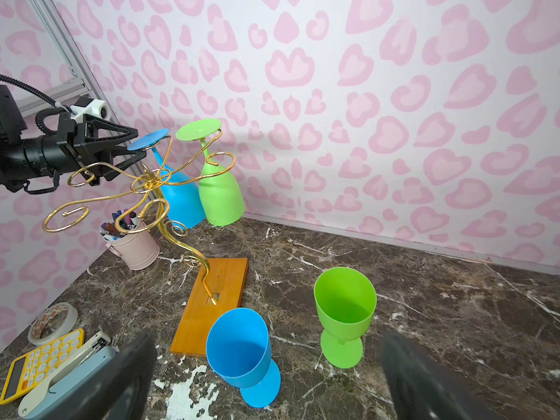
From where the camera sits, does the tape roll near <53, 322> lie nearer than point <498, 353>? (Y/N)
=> N
